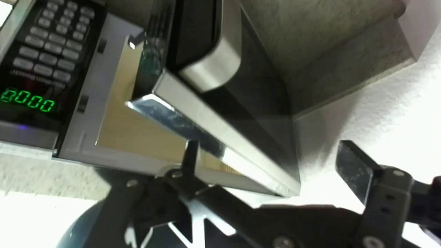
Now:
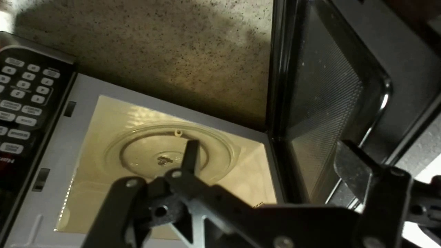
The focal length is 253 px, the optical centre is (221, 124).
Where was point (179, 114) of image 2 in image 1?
hidden
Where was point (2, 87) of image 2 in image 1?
[48, 22]
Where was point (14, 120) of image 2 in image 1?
[61, 52]
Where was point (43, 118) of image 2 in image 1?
[83, 53]
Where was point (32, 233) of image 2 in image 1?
[80, 143]
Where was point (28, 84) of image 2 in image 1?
[69, 21]
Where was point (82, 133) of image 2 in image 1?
[113, 69]
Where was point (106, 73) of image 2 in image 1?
[131, 14]
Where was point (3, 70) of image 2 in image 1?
[48, 6]
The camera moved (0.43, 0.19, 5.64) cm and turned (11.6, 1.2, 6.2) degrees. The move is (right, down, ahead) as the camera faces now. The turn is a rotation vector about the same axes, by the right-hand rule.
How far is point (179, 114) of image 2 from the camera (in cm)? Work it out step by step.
Same point in image 1: hidden, so can't triangulate
Depth ~ 44.3 cm
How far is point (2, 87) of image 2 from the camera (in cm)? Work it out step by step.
Same point in image 1: (48, 22)
Lens distortion: small
With the camera's turn undone = (48, 22) rotated by (-11.6, -1.2, -6.2) degrees = (42, 95)
Disparity in x = 42 - 2 = 40 px
Pixels from centre = 42 - 221 = -179 px
Depth = (focal length * move right - pixels from centre * move ahead) / disparity = (253 * 0.43 - (-179) * 5.64) / 40 = (108.79 - (-1009.56)) / 40 = 1118.35 / 40 = 28.0 cm
